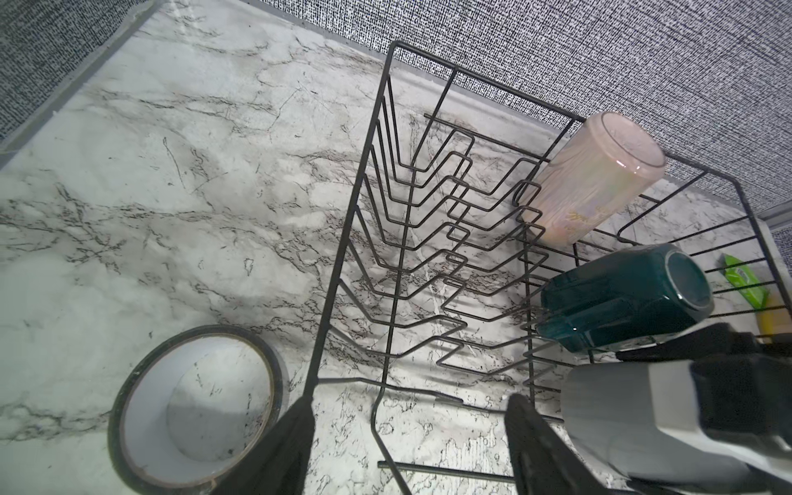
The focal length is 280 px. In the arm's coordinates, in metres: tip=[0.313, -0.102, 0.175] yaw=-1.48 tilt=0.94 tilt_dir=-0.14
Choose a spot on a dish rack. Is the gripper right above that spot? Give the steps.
Dish rack: at (435, 244)
Spot straight below the gripper: (346, 397)
Error right in the image ≈ 0.089 m
Error up in the image ≈ 0.148 m
Image right, in the arm's axes = (cos(yaw), sin(yaw)) = (cos(-1.48), sin(-1.48)) = (0.091, -0.996)
Image up, in the arm's axes = (-sin(yaw), cos(yaw)) = (0.996, 0.091)
Move = error right × image right + error up × image up = 0.089 × (0.091, -0.996) + 0.148 × (0.996, 0.091) = (0.156, -0.075) m
New position = tip + move = (0.313, -0.102) + (0.156, -0.075) = (0.469, -0.177) m
Length of the move = √(0.156² + (-0.075)²) = 0.173 m
Lined up (within 0.02 m)? 0.173 ≥ 0.02, so no
